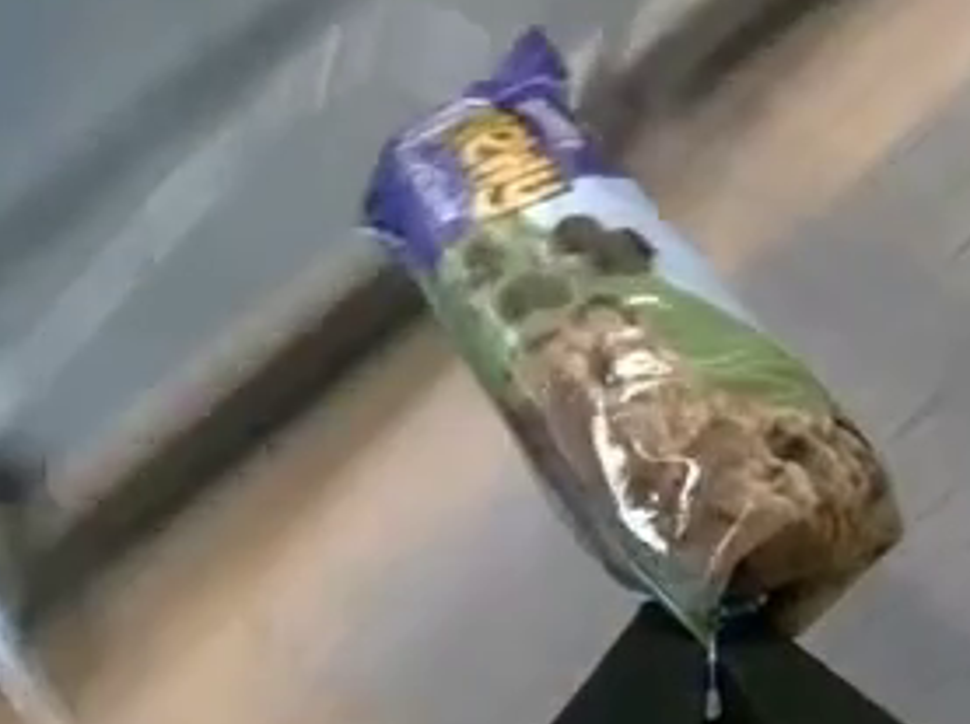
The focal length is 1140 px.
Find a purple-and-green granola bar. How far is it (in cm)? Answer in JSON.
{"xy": [621, 372], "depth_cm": 11.3}
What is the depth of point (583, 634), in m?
0.289
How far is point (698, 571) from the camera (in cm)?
10.1
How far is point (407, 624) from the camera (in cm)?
30.3
